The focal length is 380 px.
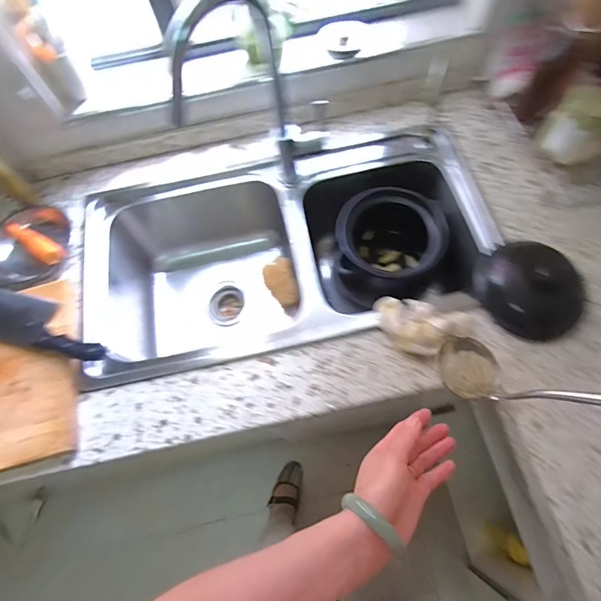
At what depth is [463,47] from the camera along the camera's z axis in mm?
711

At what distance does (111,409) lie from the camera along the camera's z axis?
59.0 centimetres

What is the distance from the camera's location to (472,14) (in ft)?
2.394

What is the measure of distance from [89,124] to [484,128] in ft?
2.546

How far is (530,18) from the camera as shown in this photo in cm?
65.4

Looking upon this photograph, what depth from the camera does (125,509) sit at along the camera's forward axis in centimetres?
123.7

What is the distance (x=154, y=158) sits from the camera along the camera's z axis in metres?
0.791

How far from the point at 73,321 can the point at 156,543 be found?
3.109 feet

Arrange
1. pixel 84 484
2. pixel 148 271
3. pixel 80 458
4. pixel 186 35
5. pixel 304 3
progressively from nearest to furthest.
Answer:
pixel 186 35 → pixel 80 458 → pixel 304 3 → pixel 148 271 → pixel 84 484

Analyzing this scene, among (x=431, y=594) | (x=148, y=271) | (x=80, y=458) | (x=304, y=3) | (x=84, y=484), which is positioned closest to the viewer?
(x=80, y=458)

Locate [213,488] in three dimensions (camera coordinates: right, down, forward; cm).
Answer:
(-29.7, 64.0, 127.9)

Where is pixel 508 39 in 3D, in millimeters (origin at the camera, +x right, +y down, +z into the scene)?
(377, -474, 685)

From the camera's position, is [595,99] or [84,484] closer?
[595,99]

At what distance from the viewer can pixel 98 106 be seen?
0.746 meters

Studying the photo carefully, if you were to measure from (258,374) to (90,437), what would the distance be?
0.892ft

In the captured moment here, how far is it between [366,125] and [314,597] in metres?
0.785

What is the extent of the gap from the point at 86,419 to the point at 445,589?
108.1 centimetres

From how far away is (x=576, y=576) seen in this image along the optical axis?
1.531 ft

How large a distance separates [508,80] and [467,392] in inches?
24.56

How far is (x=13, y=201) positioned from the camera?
0.742 metres

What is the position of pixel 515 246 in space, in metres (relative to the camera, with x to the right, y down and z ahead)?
(0.357, -0.089, 0.624)

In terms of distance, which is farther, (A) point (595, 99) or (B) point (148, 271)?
(B) point (148, 271)

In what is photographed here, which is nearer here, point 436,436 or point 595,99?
point 436,436
